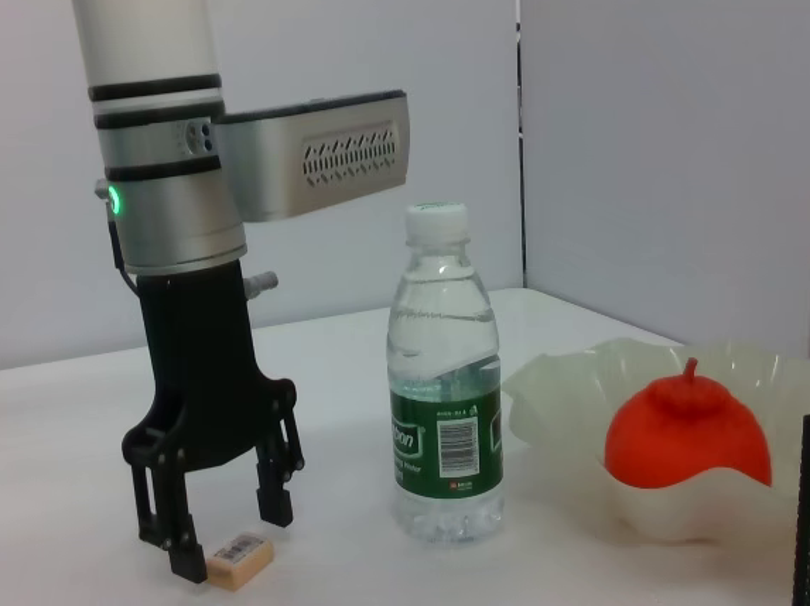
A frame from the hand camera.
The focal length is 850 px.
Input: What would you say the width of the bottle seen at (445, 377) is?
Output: About 58 mm
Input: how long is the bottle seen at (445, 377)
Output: About 178 mm
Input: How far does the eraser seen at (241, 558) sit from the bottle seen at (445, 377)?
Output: About 137 mm
